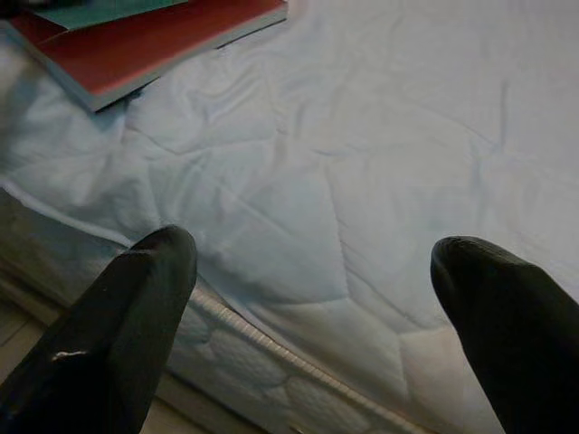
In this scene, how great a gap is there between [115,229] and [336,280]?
15.9 cm

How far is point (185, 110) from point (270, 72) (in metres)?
0.075

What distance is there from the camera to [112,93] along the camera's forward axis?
25.0 cm

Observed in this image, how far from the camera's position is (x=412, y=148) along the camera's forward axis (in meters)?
0.254

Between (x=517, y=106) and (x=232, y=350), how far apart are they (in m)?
0.305

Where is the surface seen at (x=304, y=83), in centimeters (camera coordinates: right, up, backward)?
(1.2, 10.0, -28.1)

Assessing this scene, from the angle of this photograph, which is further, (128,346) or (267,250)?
(267,250)

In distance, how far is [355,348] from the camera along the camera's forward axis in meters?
0.224

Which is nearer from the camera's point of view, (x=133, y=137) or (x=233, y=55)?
(x=133, y=137)

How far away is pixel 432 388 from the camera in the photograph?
0.211 metres

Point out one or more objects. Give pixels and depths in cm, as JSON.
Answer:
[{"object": "quilted sheet", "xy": [362, 163], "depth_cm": 24.2}, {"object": "book", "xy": [136, 45], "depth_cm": 26.7}]

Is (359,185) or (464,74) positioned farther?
(464,74)

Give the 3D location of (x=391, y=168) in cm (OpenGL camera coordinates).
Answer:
(6.7, 3.0, -24.2)

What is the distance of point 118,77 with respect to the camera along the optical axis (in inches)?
9.88

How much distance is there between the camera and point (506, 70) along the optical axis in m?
0.340

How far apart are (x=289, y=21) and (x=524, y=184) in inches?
9.55

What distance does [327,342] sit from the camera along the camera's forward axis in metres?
0.232

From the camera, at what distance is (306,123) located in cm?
25.4
